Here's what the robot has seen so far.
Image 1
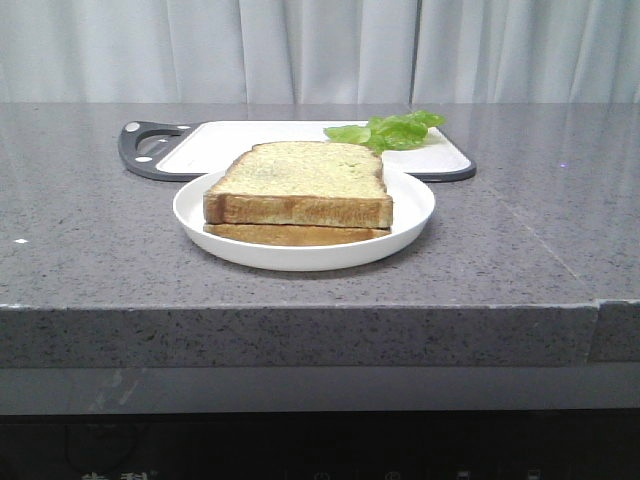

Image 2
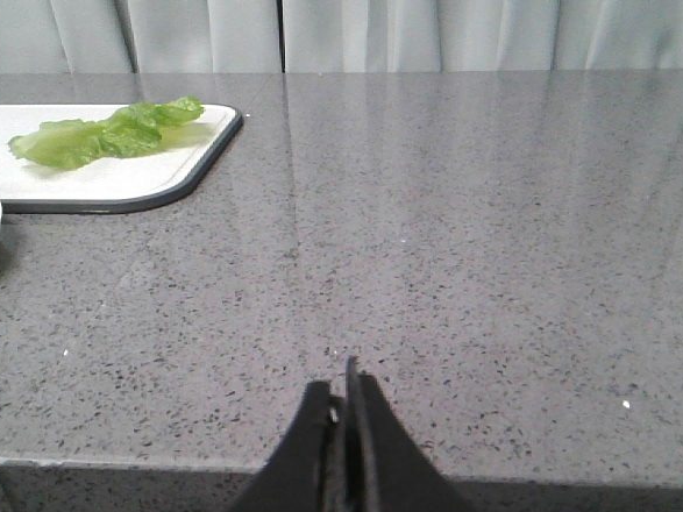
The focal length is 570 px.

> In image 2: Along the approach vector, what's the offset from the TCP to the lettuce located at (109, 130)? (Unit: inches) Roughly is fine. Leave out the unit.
14
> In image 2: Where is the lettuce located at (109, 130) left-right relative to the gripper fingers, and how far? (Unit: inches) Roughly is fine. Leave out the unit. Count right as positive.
-7
